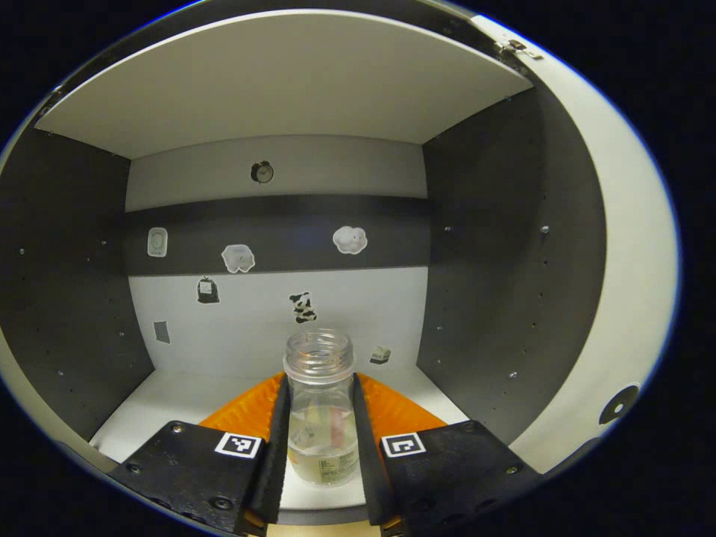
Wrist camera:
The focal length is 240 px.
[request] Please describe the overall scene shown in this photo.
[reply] The photo is a wide-angle view into a box-like enclosure with dark side walls and a back wall of light and dark horizontal bands. Several small cut-out pictures or stickers are scattered across the back wall. In the foreground, a gripper with black and orange parts is positioned around a clear container.
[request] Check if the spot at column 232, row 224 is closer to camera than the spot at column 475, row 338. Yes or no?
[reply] no
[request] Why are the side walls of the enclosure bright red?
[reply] The side walls are not red; they are dark grey.
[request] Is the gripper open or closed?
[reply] Closed around a clear container.
